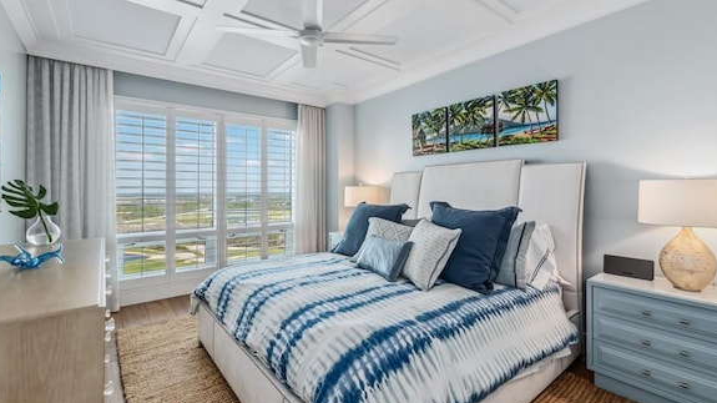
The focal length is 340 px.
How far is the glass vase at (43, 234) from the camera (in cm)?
215.4
